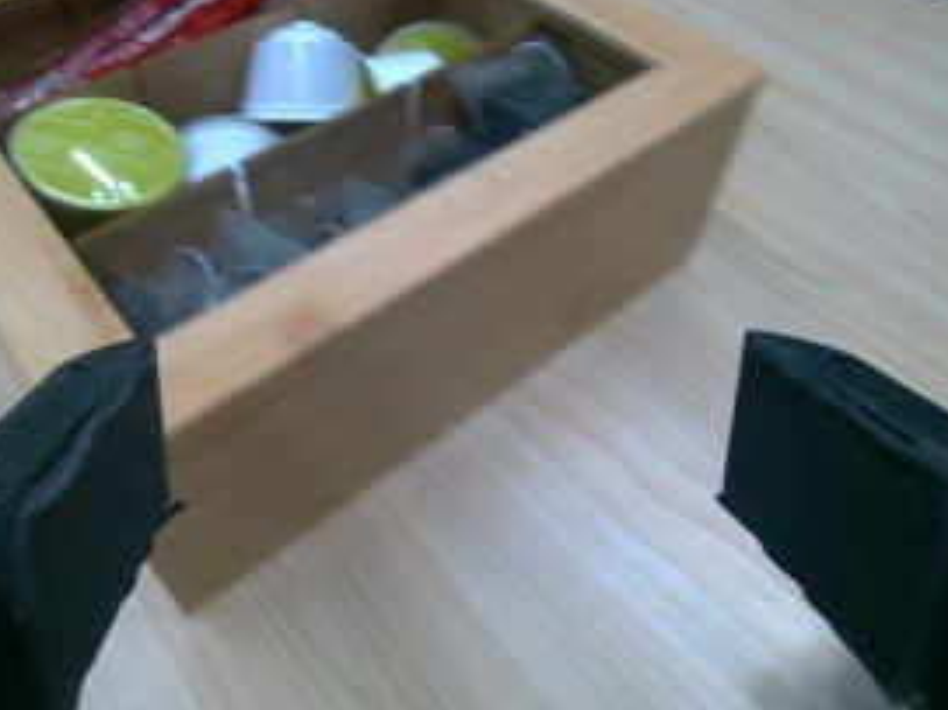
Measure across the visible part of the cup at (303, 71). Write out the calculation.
Real size ≈ 3.9 cm
Edges: (250, 71), (358, 71)
Size in pixels = 358 - 250 = 108 px
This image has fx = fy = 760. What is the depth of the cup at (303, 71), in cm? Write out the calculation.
Distance from the camera = focal length × real size / size in pixels = 760 × 3.9 / 108 = 27.4 cm
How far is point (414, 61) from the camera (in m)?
0.285
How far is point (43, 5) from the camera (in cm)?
29.8
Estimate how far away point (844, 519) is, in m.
0.076
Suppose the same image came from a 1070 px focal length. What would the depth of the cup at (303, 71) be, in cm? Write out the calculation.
Distance from the camera = focal length × real size / size in pixels = 1070 × 3.9 / 108 = 38.6 cm
